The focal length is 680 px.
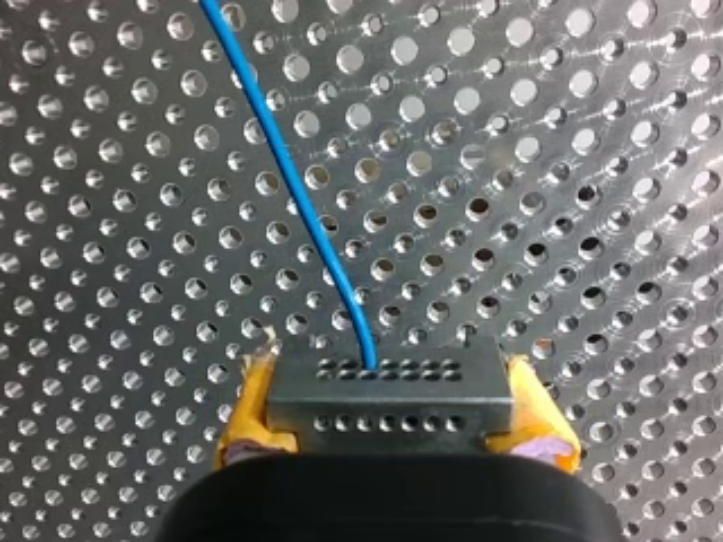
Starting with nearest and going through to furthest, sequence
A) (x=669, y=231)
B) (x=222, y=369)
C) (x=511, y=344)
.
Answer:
(x=669, y=231)
(x=511, y=344)
(x=222, y=369)

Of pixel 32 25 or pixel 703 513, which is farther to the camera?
pixel 703 513

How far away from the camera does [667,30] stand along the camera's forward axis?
22.9 cm

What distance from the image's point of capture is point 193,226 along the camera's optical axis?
278 mm

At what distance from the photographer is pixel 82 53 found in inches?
10.34

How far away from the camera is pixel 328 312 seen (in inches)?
11.09

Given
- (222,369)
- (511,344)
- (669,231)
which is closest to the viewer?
(669,231)

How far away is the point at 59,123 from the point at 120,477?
166 millimetres

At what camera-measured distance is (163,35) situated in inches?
10.04

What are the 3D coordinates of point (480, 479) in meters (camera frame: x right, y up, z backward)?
(0.013, -0.024, -0.076)

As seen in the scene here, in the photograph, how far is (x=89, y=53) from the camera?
26.2 cm

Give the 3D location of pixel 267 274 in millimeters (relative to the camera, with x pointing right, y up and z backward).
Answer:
(-38, -1, -280)

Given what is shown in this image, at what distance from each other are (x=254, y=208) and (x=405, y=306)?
2.86 inches

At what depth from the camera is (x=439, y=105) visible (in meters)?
0.248

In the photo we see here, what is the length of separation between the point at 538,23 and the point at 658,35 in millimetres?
40

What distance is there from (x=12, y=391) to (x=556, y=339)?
9.79 inches

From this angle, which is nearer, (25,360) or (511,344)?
(511,344)

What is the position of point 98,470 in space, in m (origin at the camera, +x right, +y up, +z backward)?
(-0.126, -0.096, -0.327)

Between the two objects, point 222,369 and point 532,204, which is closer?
point 532,204

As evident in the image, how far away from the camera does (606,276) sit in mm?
259

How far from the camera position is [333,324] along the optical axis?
0.928 feet

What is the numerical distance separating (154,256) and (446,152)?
127 millimetres

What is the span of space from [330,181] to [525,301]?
0.090 metres
